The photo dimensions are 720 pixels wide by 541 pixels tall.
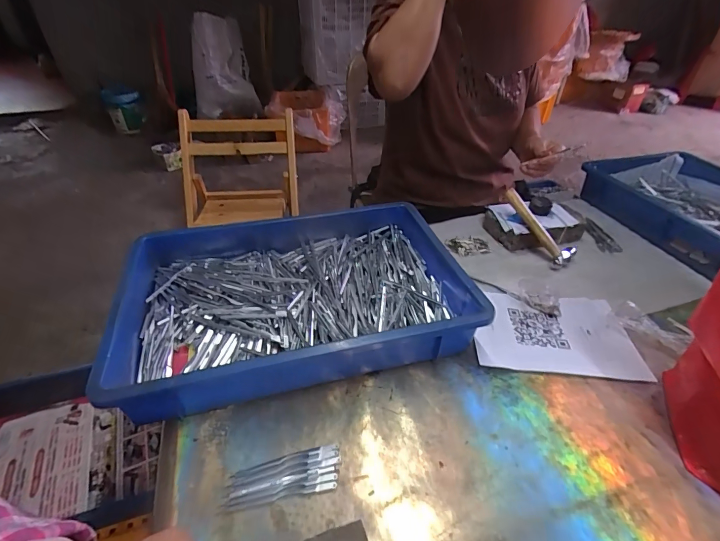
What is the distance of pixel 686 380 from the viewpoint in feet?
1.380

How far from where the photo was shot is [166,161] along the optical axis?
1.919 m

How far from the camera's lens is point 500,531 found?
1.093ft

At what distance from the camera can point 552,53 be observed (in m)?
2.377

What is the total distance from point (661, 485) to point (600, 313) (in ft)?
0.765

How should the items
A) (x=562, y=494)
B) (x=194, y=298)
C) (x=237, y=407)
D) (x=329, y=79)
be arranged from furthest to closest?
(x=329, y=79)
(x=194, y=298)
(x=237, y=407)
(x=562, y=494)

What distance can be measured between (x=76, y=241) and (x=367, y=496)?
1.889m

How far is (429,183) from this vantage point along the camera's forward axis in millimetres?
844

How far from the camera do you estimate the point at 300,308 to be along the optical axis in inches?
20.20

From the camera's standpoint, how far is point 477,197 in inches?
33.47

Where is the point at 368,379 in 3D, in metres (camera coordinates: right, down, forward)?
(0.010, 0.132, 0.457)

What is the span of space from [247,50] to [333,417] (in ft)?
7.233

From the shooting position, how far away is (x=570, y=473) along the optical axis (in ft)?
1.234

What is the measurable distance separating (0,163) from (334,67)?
1847mm

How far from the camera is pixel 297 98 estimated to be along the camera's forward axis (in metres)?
2.339

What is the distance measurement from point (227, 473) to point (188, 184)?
109.2 centimetres

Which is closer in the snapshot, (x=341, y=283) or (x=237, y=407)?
(x=237, y=407)

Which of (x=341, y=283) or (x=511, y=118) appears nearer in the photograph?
(x=341, y=283)

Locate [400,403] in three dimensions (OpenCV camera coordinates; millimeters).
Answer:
(47, 153, 437)

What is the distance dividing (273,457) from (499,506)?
0.221 m

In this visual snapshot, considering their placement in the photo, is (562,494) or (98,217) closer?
(562,494)

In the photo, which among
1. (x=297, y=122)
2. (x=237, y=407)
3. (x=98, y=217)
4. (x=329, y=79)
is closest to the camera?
(x=237, y=407)

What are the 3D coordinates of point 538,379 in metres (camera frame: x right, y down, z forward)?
(0.217, 0.133, 0.461)
